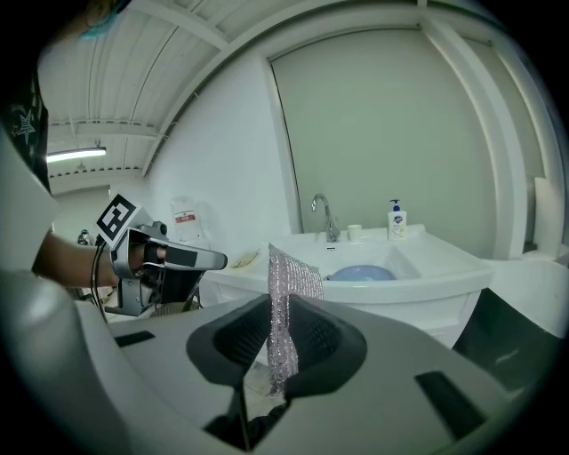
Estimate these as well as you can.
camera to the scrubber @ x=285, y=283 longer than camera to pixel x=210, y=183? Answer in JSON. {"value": false}
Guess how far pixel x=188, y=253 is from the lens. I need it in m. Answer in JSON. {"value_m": 0.145}
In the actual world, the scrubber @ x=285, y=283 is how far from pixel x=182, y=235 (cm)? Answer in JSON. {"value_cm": 146.3}
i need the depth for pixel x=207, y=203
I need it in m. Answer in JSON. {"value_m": 1.263}
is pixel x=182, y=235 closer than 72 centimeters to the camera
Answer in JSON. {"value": false}
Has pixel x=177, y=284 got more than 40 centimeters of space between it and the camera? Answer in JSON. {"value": false}
